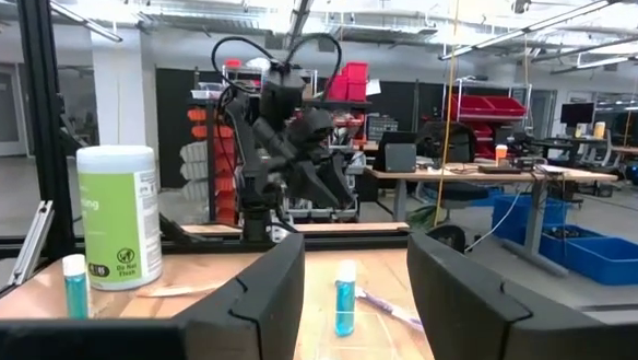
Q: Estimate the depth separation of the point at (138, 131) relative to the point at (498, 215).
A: 1.71 m
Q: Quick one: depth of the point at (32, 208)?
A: 3.43 m
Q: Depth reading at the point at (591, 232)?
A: 2.84 m
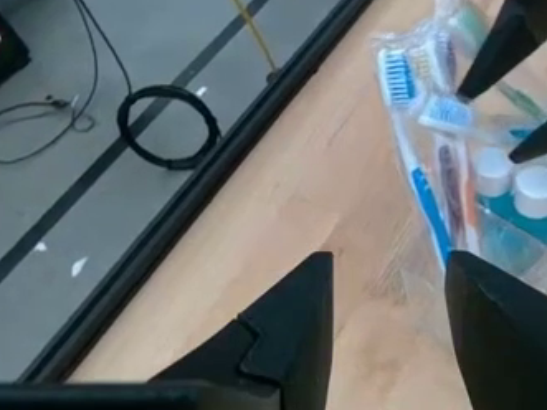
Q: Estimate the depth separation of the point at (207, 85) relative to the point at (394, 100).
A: 1.64 m
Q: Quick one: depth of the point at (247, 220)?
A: 0.44 m
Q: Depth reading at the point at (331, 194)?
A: 0.43 m
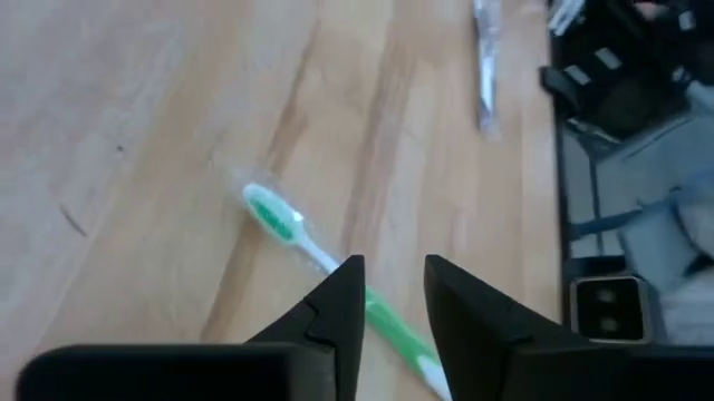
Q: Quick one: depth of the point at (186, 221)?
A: 0.15 m
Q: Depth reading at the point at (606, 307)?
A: 0.24 m
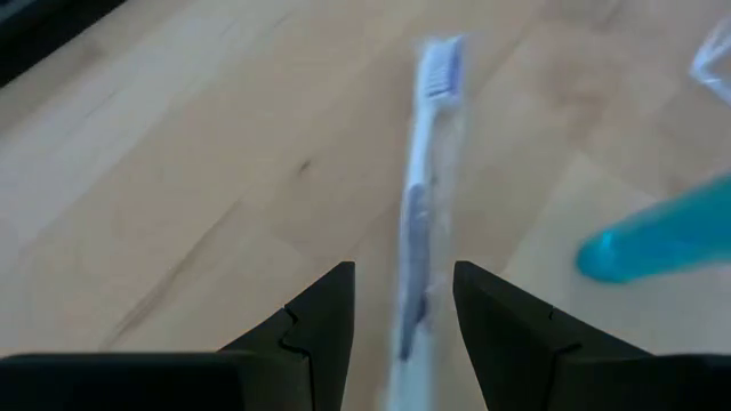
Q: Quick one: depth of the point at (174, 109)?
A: 0.15 m
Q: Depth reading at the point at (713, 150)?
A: 0.15 m
